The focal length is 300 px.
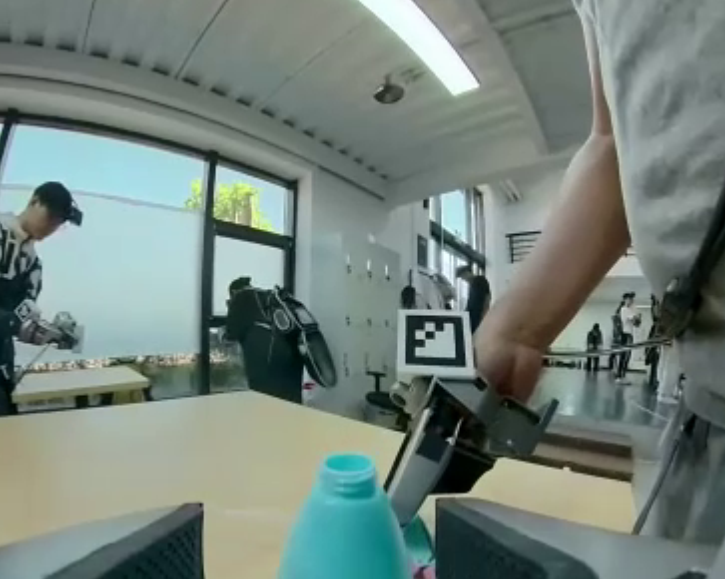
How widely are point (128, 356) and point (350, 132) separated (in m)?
3.078

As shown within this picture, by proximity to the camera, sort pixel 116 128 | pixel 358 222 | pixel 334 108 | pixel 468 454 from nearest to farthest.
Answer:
pixel 468 454, pixel 116 128, pixel 334 108, pixel 358 222

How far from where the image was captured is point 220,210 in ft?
9.025

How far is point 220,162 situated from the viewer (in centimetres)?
280.7

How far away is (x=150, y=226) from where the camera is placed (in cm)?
219.4

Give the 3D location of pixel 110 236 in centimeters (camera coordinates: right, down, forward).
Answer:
(-192.7, -51.3, 192.5)

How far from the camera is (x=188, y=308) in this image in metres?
2.390

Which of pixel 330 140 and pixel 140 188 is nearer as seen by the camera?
pixel 140 188

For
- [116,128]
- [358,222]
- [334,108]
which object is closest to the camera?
[116,128]

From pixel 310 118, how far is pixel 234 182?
99.9 cm

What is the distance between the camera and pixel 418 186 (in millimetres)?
4038

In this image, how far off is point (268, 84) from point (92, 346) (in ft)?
8.494

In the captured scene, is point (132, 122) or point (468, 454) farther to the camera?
point (132, 122)

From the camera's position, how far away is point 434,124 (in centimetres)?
305.9

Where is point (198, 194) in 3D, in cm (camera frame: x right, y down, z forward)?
(-147.3, -93.7, 257.2)

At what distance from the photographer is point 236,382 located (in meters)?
2.635

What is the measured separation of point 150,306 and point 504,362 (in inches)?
103.37

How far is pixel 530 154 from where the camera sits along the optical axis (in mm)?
3058

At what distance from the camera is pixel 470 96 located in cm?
257.3

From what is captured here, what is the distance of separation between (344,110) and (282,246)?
5.012 ft

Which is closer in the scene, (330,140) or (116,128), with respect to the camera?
(116,128)

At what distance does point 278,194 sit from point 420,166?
185.4 centimetres

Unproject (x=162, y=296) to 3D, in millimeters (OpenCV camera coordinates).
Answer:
(-1659, -2, 2219)
